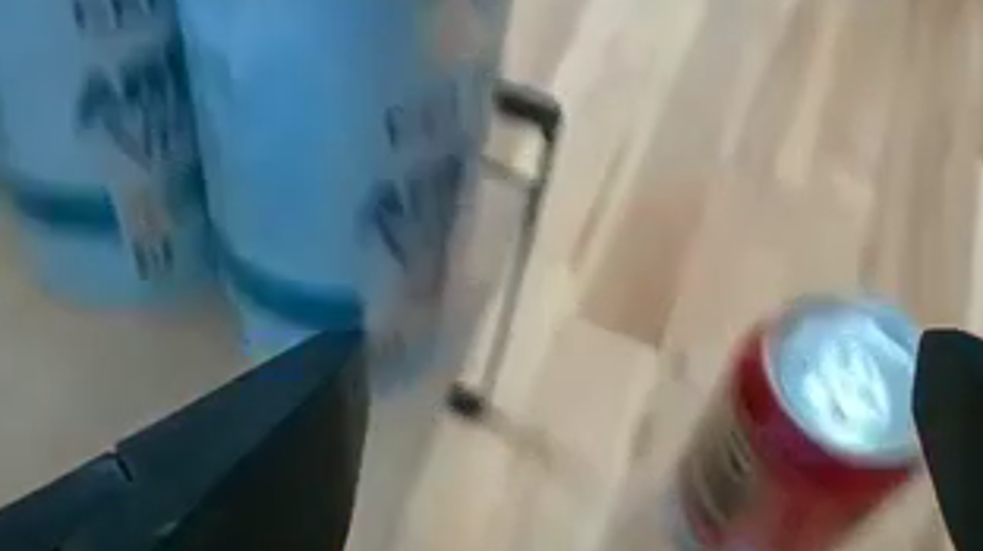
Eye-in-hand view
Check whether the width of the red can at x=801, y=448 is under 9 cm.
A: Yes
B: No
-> A
